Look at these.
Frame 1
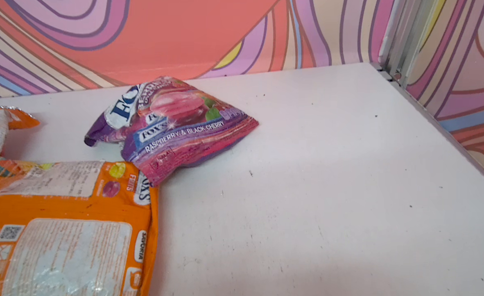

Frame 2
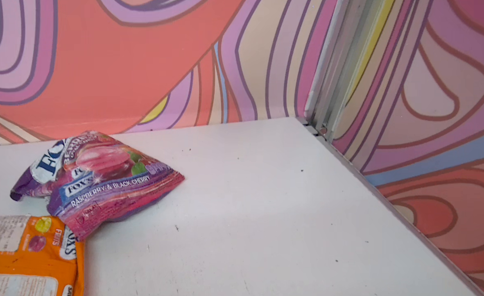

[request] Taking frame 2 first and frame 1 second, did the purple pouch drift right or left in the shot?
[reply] right
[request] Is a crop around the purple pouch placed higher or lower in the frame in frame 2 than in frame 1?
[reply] lower
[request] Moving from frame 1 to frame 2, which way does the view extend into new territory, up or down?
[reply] up
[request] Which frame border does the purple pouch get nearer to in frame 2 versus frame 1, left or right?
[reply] left
